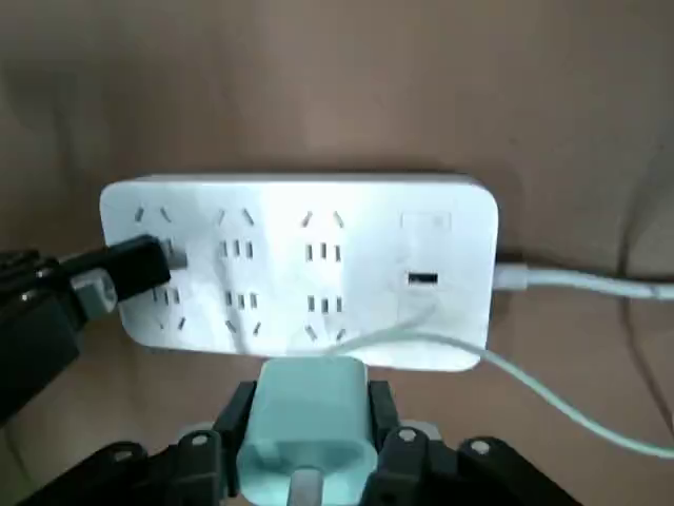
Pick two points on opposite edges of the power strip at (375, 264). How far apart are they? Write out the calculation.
Physical span ~ 14.7 cm
Endpoints: (171, 266), (493, 263)
Apparent span = sqrt((493 - 171)**2 + (266 - 263)**2) = 322 px
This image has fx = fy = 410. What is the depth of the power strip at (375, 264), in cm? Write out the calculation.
Depth = focal length * physical span / apparent span = 410 * 14.7 / 322 = 18.7 cm
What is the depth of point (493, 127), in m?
0.181
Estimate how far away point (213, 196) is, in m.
0.182
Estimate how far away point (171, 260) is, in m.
0.195
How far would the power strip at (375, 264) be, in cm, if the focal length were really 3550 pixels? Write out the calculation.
Depth = focal length * physical span / apparent span = 3550 * 14.7 / 322 = 162.1 cm
